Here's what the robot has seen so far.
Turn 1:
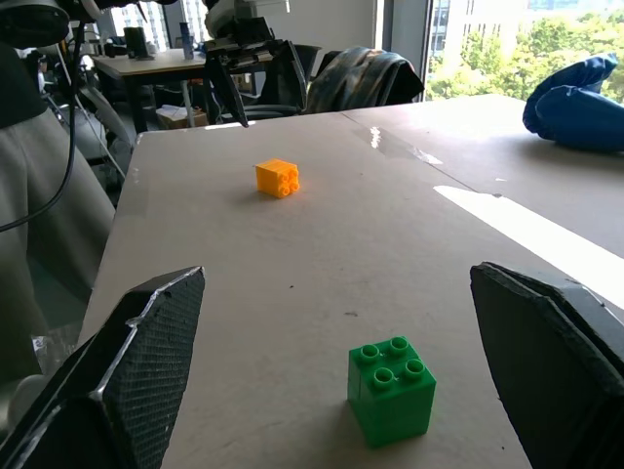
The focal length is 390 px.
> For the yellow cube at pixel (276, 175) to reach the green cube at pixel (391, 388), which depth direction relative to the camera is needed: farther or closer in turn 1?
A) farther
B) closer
B)
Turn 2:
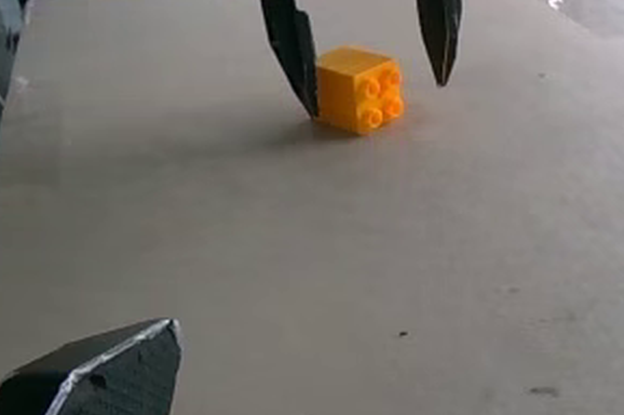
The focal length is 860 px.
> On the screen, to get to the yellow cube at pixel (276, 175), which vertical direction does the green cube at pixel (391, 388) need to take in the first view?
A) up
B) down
A)
